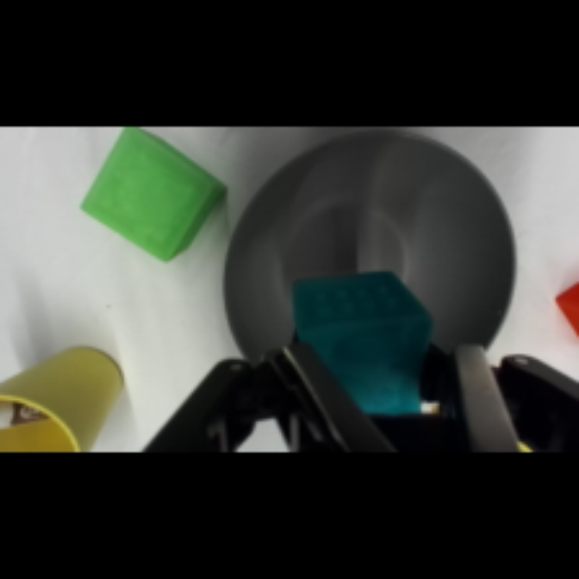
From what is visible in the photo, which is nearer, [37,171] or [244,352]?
[244,352]

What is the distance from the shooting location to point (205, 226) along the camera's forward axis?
9.17 inches

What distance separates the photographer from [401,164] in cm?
19.6

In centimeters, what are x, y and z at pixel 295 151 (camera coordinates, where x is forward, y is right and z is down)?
(22.2, 0.4, -10.1)

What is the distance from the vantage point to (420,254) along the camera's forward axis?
0.239 meters

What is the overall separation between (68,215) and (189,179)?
0.118m

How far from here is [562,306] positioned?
0.262 meters

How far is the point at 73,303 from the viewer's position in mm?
244

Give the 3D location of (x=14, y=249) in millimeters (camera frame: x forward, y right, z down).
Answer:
(230, -203, -32)

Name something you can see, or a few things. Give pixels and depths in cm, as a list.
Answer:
- green block (153, 192): 17.2 cm
- blue cube (360, 329): 12.6 cm
- desk (52, 285): 23.9 cm
- grey bowl (427, 208): 22.0 cm

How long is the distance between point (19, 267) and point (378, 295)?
0.260 m

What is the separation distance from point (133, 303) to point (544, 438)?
25.5 cm

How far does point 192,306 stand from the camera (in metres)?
0.250

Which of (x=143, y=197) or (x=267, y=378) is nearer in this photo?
(x=267, y=378)

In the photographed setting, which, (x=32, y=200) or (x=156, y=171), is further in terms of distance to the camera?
(x=32, y=200)

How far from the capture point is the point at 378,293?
14.5 centimetres

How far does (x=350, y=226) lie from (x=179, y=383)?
0.634 feet

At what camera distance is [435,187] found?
0.202m
